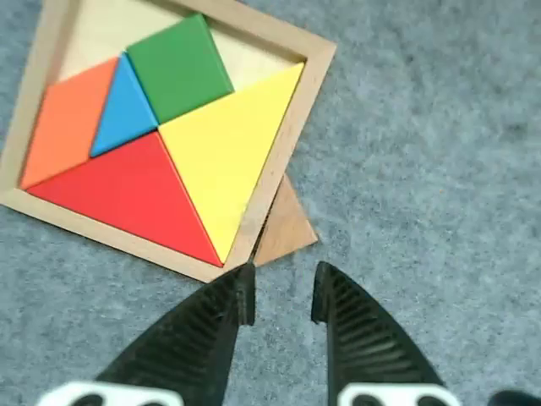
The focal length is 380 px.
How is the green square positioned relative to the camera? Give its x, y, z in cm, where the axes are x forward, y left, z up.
[16.2, 4.3, 5.8]

